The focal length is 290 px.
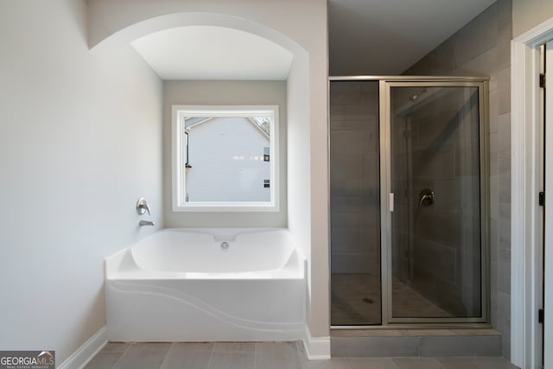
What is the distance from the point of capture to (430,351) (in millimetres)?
1984

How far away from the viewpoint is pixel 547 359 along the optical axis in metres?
1.77

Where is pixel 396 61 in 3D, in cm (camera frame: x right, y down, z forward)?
(122, -125, 297)

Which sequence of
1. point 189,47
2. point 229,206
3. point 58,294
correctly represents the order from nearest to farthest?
point 58,294, point 189,47, point 229,206

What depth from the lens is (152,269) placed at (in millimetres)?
2910

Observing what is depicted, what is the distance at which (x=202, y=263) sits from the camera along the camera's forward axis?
3.31 metres

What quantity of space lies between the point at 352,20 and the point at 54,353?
2.87 meters

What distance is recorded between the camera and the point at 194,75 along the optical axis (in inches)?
130

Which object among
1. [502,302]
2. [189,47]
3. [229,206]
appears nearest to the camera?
[502,302]

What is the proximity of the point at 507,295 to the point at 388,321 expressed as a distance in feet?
2.58

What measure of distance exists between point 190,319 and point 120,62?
2104 mm

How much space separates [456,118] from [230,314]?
7.24ft

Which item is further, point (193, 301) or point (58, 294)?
point (193, 301)

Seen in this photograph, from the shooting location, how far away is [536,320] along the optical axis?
71.6 inches

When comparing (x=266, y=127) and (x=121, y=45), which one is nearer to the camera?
(x=121, y=45)

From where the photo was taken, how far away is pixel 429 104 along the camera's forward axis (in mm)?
2164

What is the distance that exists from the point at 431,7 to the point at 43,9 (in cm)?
240

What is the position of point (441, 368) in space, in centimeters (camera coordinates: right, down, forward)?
(104, 117, 184)

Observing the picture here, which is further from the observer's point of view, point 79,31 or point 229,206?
point 229,206

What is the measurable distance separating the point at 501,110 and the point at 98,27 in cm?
279

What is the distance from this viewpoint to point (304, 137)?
87.6 inches

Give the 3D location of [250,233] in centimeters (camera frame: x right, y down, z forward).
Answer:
(-30, 56, 334)

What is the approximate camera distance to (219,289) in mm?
2098
